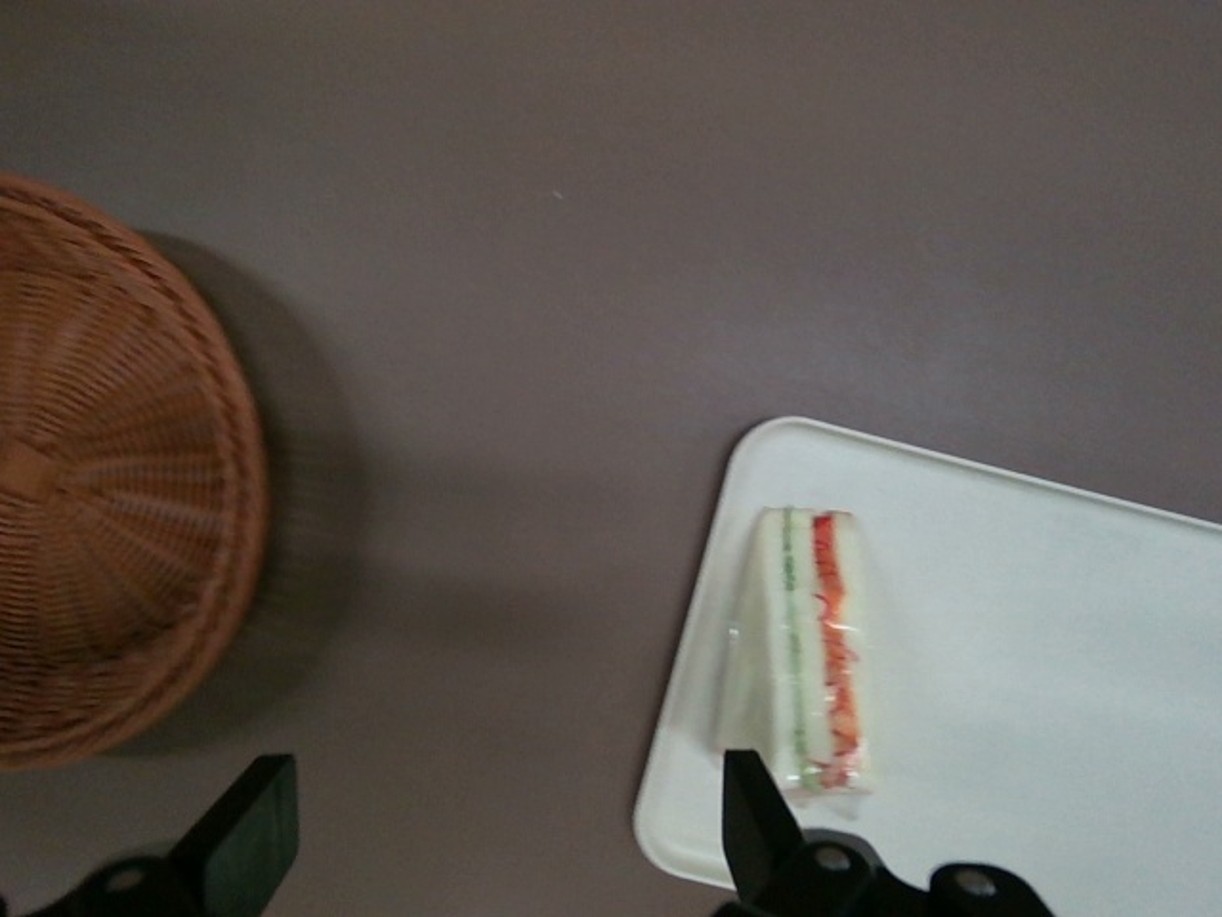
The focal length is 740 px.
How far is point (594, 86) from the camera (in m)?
0.397
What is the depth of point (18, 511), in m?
0.399
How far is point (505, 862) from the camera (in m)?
0.426
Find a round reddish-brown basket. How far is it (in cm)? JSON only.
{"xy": [94, 476], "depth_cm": 39.8}
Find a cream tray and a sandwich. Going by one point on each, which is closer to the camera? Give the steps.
Cream tray: at (1072, 669), depth ≈ 41.2 cm
Sandwich: at (814, 661), depth ≈ 35.5 cm
Compare the depths: 35.5 < 41.2
Closer to the camera: sandwich
